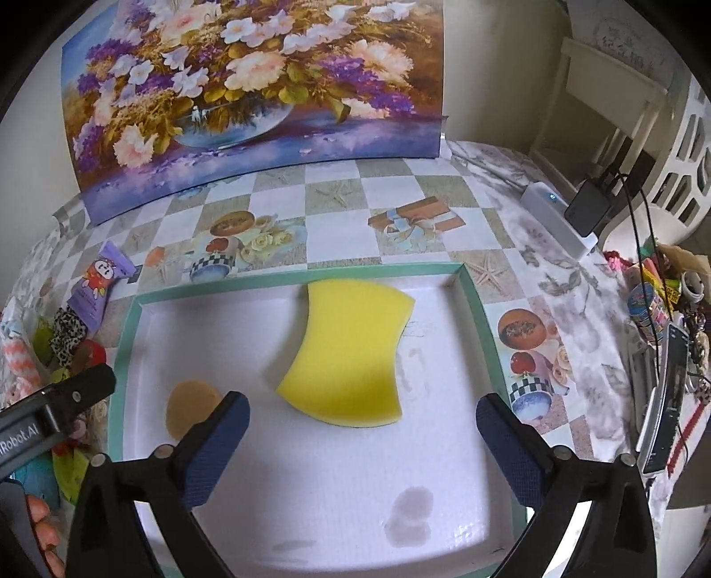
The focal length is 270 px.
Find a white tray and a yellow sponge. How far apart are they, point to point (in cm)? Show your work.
White tray: pixel (309, 496), depth ≈ 14.8 cm
Yellow sponge: pixel (339, 380), depth ≈ 15.8 cm
Difference across the image ≈ 8.3 cm
Depth difference = 15.8 − 14.8 = 1.0 cm
Total distance = √(difference across the image² + depth difference²) = √(8.3² + 1.0²) = 8.4 cm
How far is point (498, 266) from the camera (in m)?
0.243
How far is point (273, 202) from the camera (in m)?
0.279
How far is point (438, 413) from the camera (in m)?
0.176
